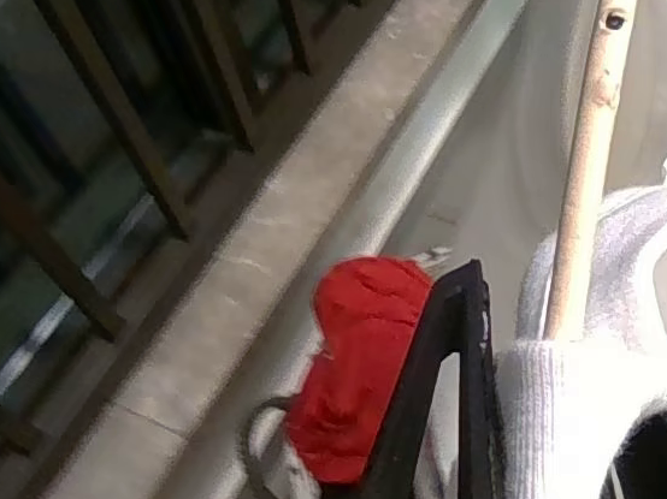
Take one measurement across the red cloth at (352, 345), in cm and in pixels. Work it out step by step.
Actual size ≈ 20.9 cm
Edge pixels: (308, 469), (384, 257)
Apparent size = √((384 − 308)² + (469 − 257)²) = 225 px
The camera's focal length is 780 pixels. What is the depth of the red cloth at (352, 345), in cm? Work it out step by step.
Depth = focal length × actual size / apparent size = 780 × 20.9 / 225 = 72.5 cm
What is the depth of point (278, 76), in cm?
91.3
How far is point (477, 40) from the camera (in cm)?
119.6
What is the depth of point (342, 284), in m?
0.729
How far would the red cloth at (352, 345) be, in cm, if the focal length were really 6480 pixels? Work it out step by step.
Depth = focal length × actual size / apparent size = 6480 × 20.9 / 225 = 601.9 cm
